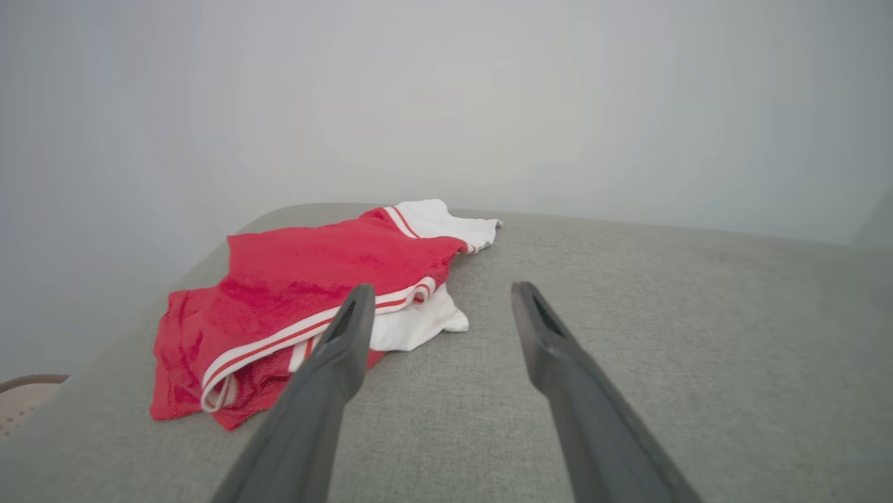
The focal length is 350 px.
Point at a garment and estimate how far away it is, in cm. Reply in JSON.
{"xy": [240, 327], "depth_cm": 21.1}
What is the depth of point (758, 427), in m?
0.201
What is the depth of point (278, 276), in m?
0.236
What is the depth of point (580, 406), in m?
0.066
